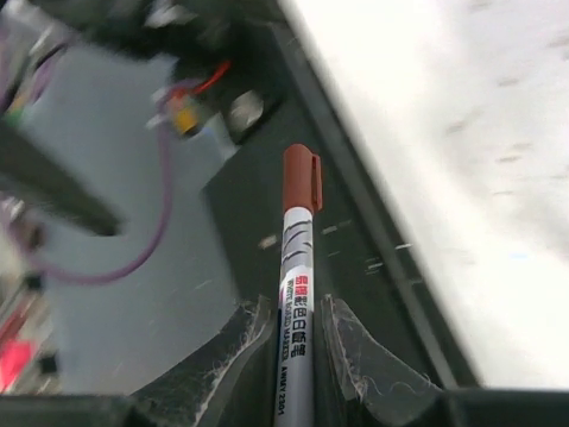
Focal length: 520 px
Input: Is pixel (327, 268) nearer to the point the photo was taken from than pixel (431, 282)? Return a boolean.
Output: False
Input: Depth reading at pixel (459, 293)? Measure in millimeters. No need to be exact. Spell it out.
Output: Two hundred eighty-three millimetres.
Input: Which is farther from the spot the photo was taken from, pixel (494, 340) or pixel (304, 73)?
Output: Pixel (304, 73).
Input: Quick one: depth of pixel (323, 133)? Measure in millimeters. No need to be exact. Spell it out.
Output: Three hundred sixty-seven millimetres.
